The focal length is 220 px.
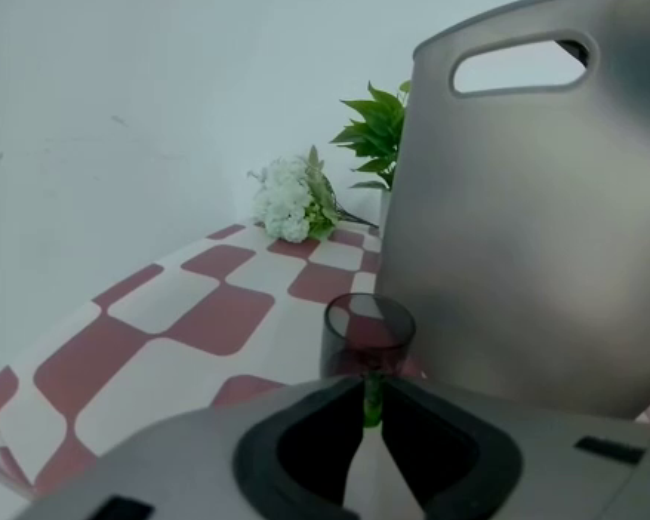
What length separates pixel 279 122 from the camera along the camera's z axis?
60.2 cm

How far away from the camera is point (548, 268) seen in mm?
64

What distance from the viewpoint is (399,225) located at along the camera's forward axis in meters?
0.171

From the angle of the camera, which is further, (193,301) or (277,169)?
(277,169)

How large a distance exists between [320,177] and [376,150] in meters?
0.163

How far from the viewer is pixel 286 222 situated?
0.353 m

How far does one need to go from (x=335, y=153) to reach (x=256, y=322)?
0.513 meters

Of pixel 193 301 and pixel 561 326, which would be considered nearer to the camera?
pixel 561 326

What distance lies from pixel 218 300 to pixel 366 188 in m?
0.459

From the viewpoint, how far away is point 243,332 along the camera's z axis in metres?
0.176

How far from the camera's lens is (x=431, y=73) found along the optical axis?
0.116m

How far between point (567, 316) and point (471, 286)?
5.2cm

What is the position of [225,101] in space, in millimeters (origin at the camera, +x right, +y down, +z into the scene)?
(-303, -457, 572)

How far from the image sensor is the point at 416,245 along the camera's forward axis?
150 mm

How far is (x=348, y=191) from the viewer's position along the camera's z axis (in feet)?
1.899

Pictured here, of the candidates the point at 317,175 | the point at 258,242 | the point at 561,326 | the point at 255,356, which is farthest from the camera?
the point at 317,175

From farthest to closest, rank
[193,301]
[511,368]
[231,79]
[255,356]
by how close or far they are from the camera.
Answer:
[231,79], [193,301], [255,356], [511,368]

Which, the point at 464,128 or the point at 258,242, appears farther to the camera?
the point at 258,242

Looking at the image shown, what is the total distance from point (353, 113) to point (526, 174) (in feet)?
1.850

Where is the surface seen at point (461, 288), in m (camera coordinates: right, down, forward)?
(0.077, 0.016, 0.112)

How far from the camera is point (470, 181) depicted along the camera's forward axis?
0.330 feet

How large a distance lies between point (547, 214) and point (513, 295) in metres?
0.041

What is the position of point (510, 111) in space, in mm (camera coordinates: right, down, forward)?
(81, -70, 71)
